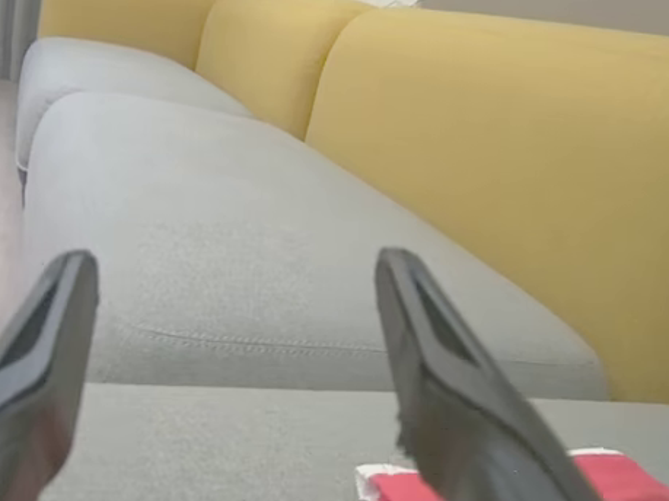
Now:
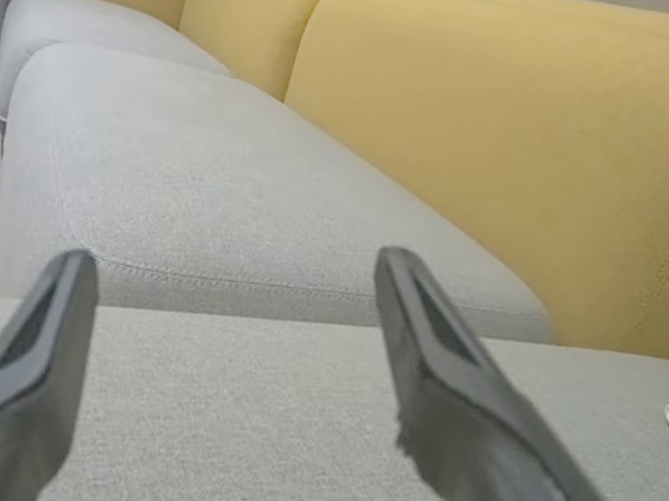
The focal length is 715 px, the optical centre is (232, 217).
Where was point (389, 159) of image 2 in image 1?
[418, 198]
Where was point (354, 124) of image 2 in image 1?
[379, 163]
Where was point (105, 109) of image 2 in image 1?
[127, 161]
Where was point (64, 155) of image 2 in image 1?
[88, 212]
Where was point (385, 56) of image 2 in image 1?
[408, 93]
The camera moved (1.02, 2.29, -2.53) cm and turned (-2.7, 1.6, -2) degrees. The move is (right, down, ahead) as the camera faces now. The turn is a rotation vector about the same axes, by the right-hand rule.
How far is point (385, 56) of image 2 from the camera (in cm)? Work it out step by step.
Match in image 1: (408, 93)
Lens distortion: small
Corrected for the turn = (408, 93) rotated by (2.7, -1.6, 2) degrees = (393, 65)
Disparity in y = 65 - 56 = 9 px, too small to triangulate
Depth by eye ≈ 130.4 cm
